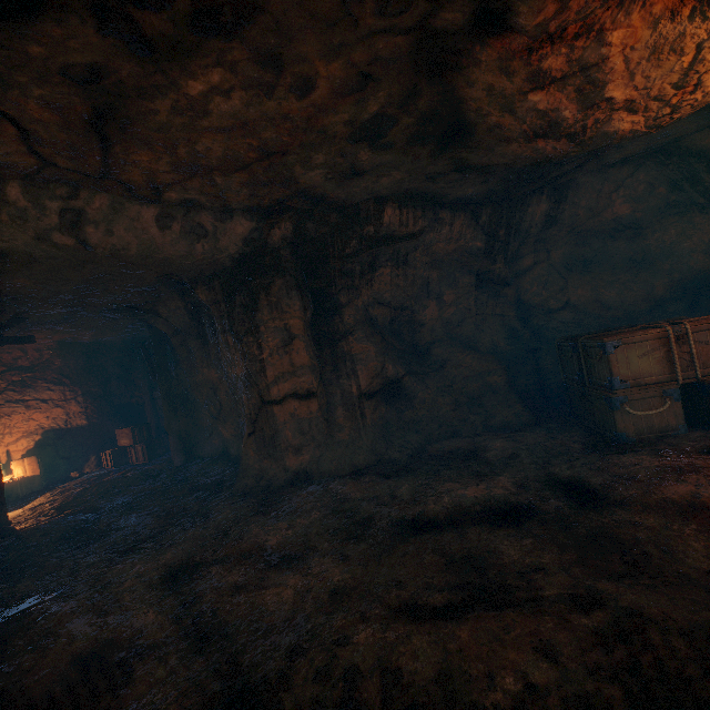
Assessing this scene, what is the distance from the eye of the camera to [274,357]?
6.75 meters

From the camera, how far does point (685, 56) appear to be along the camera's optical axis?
12.3ft

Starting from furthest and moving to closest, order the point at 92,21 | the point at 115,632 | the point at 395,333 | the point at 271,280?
the point at 395,333, the point at 271,280, the point at 115,632, the point at 92,21

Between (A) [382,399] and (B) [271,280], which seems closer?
(B) [271,280]

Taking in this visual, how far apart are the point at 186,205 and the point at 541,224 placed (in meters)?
7.96

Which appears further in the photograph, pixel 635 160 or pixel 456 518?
pixel 635 160

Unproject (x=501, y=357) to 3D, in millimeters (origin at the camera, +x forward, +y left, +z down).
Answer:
(9688, -4011, 76)

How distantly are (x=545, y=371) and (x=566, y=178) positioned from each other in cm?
463

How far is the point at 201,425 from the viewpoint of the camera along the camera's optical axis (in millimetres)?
11297

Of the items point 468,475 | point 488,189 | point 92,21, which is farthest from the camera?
point 488,189

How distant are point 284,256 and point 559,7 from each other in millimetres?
5135

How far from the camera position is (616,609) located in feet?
8.05

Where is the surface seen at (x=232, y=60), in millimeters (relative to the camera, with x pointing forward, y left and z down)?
(3439, 1188, -2854)

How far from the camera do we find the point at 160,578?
423cm

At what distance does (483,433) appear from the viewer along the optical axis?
7.58 metres

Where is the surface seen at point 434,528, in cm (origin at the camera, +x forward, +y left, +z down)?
(423, -95, 207)

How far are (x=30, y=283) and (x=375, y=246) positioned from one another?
6324 millimetres

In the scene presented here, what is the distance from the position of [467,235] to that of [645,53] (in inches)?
187

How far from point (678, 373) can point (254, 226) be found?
24.4ft

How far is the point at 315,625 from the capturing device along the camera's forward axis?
294 centimetres

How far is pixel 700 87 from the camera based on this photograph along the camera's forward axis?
4102 millimetres

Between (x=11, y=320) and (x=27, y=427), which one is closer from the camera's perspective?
(x=11, y=320)

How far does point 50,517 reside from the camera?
8.08 m
